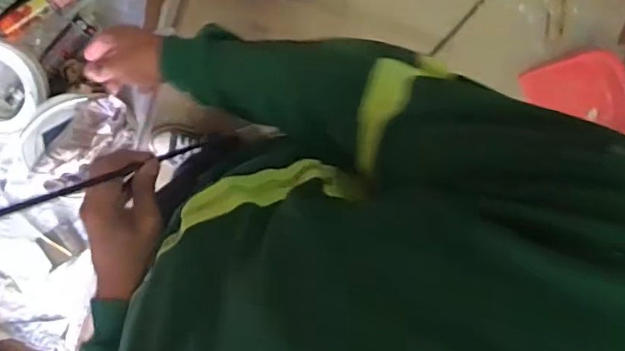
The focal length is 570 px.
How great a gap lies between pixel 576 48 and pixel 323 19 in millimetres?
652

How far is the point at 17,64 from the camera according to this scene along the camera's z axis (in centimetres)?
94.7

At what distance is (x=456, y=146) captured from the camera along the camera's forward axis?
33.6 cm

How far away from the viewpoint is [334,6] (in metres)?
1.479

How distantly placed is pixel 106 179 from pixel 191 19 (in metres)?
1.013

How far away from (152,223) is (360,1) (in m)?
1.111

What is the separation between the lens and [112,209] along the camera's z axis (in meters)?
0.526

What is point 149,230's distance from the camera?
538 mm

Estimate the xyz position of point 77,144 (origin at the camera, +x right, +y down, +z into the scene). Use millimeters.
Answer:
(-354, -47, 806)

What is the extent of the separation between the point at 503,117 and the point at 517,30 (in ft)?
4.376

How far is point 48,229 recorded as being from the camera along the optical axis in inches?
40.93

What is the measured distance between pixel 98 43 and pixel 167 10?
0.417 meters

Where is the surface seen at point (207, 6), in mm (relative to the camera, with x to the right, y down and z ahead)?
(-279, -442, 1438)

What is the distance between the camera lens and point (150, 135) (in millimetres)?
1380

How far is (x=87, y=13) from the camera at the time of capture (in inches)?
38.91

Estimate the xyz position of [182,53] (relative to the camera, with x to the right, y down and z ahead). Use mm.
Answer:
(-137, -127, 571)

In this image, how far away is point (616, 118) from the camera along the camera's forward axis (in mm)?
1556
